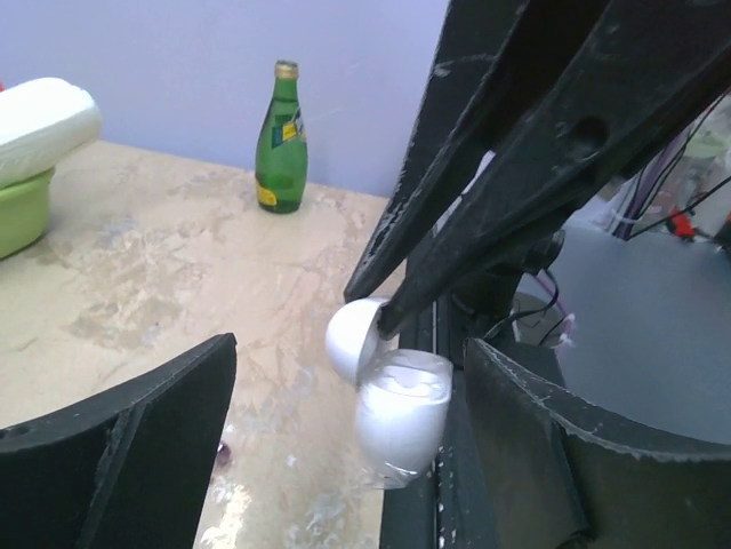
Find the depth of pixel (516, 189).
Approx. 111 mm
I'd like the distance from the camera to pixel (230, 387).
Approx. 139 mm
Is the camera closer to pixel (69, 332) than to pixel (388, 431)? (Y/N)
N
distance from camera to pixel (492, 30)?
Approx. 101 mm
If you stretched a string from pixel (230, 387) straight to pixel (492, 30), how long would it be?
Approx. 122 mm
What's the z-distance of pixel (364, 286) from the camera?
Approx. 138 mm
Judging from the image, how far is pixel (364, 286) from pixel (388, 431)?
Approx. 46 mm
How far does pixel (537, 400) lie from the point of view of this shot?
Approx. 95 mm
